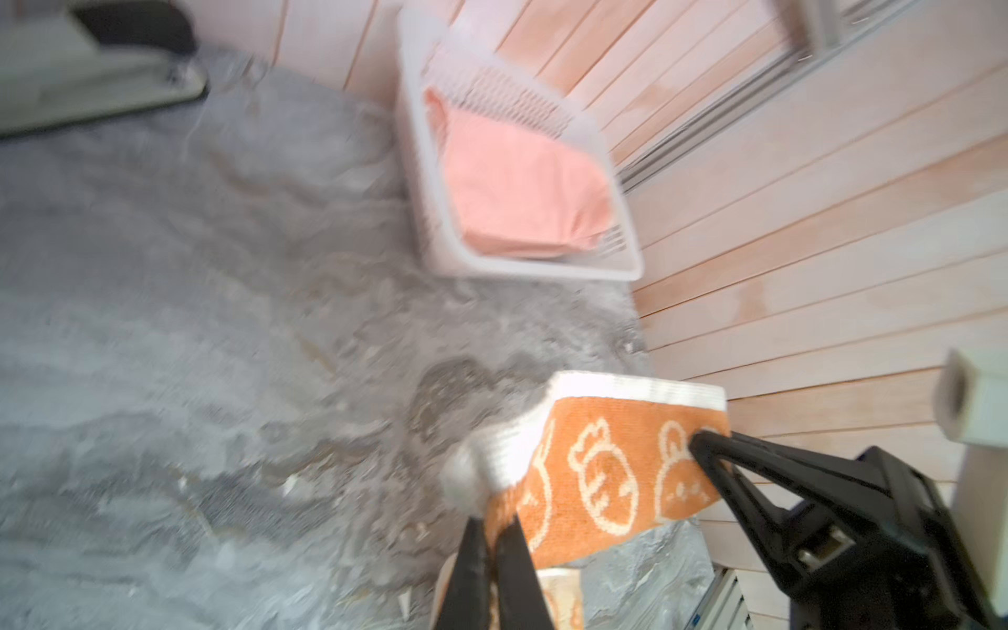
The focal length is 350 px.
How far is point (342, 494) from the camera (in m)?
0.28
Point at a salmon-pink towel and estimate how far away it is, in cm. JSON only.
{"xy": [526, 189], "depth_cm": 48.5}
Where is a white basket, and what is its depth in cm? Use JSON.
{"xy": [478, 82], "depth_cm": 43.6}
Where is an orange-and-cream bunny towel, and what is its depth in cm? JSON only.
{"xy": [589, 466], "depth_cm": 18.8}
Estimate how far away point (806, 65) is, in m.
0.52
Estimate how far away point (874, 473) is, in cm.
17.8
